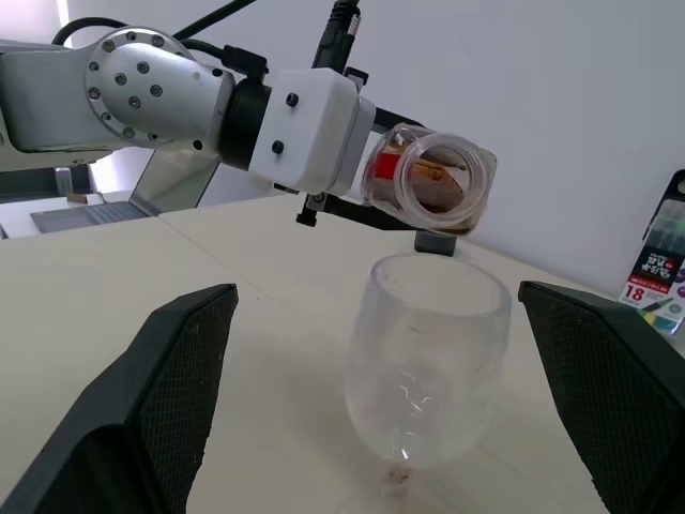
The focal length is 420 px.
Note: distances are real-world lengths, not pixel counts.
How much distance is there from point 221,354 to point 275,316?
0.357m

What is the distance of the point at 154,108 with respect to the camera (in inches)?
8.20

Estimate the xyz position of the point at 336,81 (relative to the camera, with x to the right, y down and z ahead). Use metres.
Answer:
(0.000, -0.069, 0.166)

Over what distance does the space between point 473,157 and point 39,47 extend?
0.708 ft

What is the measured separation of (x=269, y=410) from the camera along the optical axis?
31.7 cm

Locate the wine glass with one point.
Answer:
[423, 331]

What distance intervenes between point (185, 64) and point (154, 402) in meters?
0.193

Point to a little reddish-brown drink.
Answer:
(436, 191)

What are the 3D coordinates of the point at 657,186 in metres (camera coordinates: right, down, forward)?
(0.410, -0.089, 0.532)

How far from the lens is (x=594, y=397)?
7.4 centimetres

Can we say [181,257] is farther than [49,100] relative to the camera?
Yes

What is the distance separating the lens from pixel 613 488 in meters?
0.068

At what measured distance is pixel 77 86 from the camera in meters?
0.206

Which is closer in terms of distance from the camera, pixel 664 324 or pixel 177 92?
pixel 177 92

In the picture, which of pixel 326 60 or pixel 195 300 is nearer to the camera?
pixel 195 300

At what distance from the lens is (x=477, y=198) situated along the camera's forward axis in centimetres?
17.6

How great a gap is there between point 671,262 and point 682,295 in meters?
0.038

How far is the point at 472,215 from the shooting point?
180 millimetres

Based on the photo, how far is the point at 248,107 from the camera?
0.694 ft
